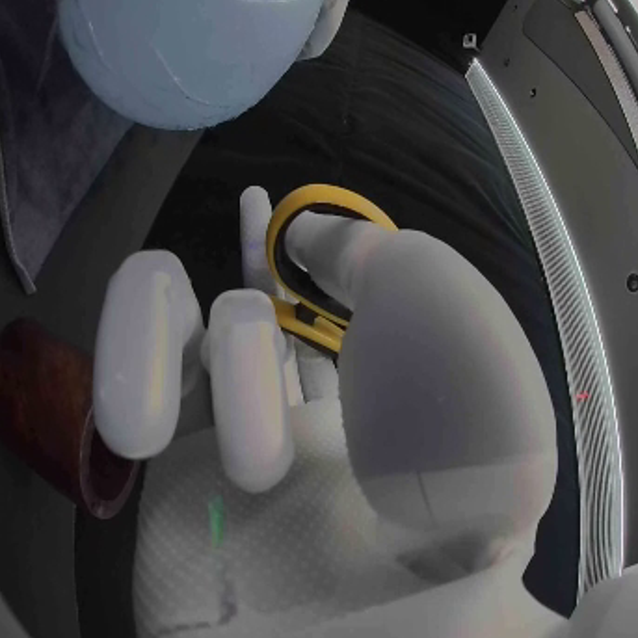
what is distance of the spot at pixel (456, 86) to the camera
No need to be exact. The camera is 1.66 m from the spot at pixel (456, 86).
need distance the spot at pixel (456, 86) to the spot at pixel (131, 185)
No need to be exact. About 2.60 m apart.
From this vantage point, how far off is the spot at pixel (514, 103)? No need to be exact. 1.28 m or so.
